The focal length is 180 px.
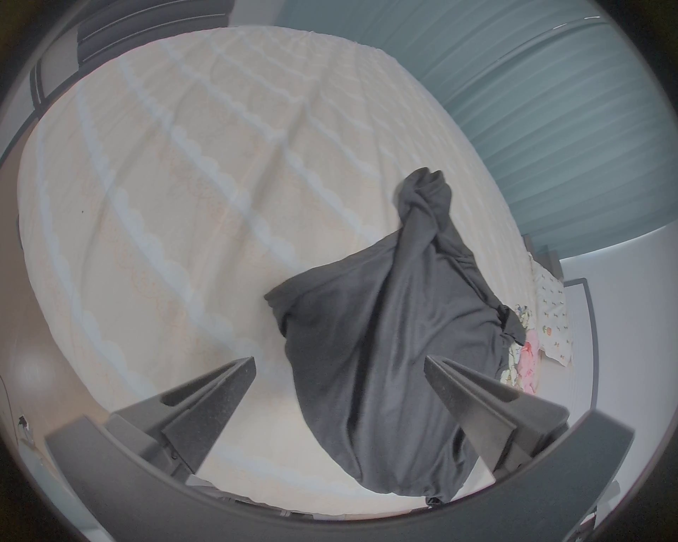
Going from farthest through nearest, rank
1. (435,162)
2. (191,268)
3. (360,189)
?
(435,162) > (360,189) > (191,268)

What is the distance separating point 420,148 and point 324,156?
0.883 feet

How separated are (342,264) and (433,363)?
106 mm

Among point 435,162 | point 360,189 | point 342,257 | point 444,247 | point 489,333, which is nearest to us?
point 342,257

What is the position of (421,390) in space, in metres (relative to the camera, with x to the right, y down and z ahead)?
(0.096, 0.138, 0.178)

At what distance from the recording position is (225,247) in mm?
120

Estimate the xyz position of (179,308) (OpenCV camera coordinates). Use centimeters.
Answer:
(-10.7, 2.6, 9.8)

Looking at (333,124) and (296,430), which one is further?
(333,124)

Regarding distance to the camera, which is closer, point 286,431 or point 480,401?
point 480,401

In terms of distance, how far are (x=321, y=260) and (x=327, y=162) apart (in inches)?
4.44

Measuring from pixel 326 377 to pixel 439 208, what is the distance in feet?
0.721

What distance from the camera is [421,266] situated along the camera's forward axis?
0.210 meters

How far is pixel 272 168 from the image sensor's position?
15.0 centimetres

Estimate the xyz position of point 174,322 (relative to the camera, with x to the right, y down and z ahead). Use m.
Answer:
(-0.110, 0.035, 0.095)

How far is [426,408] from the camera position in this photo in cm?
17.7

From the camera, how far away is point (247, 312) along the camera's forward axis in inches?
4.76

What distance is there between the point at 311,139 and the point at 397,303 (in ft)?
0.670

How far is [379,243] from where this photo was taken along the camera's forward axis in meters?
0.186

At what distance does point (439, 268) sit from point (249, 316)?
0.234 m

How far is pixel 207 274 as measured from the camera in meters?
0.111

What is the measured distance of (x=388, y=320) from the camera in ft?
0.559

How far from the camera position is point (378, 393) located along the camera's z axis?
5.88 inches

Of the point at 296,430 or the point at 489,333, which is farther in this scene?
the point at 489,333
